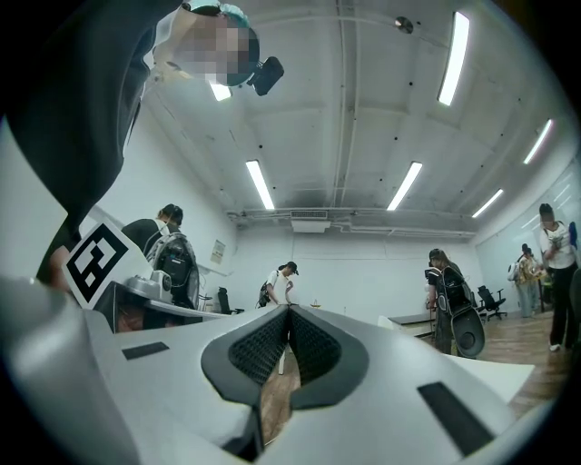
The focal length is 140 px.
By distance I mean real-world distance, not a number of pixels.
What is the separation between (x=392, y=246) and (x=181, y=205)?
5067mm

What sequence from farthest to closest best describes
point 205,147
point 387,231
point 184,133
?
point 387,231
point 205,147
point 184,133

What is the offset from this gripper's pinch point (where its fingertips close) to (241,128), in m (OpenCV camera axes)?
(-0.801, -1.814, 1.722)

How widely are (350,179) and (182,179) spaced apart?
350.0cm

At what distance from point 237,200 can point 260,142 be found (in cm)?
160.6

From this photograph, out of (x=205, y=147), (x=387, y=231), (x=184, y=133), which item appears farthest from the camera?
(x=387, y=231)

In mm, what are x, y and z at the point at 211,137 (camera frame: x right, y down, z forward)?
(-1397, -1738, 1905)

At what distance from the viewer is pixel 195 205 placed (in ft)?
8.031

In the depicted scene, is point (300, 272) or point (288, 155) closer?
point (288, 155)

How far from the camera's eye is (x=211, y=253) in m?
2.943

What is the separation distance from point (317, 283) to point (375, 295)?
1.483m

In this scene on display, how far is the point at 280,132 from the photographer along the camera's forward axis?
195.0cm

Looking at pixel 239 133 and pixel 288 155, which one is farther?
pixel 288 155

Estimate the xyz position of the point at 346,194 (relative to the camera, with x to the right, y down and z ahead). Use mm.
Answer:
(1400, -1067, 3296)

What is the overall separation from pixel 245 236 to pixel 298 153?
2.783 m

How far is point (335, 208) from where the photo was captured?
284.2 centimetres

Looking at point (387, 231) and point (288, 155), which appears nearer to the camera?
point (288, 155)

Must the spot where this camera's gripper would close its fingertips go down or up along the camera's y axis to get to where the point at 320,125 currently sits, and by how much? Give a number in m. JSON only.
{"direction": "up", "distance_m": 1.821}

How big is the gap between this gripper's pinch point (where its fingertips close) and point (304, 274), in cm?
341.2

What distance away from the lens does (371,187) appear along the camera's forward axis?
2993mm

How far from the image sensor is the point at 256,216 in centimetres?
350.2

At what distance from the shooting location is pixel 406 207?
11.097ft

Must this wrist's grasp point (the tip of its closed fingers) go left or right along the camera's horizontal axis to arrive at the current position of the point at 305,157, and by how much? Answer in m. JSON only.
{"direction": "right", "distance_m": 0.269}

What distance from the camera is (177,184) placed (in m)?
1.968

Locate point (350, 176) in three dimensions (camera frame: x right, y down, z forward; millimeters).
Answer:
(1335, -1349, 2810)

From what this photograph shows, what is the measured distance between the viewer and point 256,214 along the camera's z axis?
3.599 meters

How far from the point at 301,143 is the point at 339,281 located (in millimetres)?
3111
